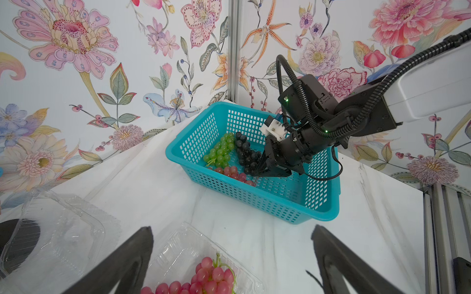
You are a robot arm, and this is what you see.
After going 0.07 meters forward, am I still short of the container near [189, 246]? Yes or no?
yes
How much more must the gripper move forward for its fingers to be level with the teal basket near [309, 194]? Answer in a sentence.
Depth-wise, along the approach, the teal basket near [309, 194] lies in front of the fingers by 21.8 centimeters.
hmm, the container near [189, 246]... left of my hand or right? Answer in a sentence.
The lateral correction needed for the container near [189, 246] is to the left.
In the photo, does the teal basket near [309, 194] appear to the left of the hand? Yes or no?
no
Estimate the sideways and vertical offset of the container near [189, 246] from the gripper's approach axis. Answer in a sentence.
To center the container near [189, 246] on the tool axis, the gripper moves 8.6 centimeters to the left and 22.3 centimeters down.
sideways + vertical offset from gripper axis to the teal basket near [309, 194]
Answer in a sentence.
To line the gripper up with the teal basket near [309, 194] in its own frame, it should move 17.0 centimeters to the right and 17.3 centimeters down.
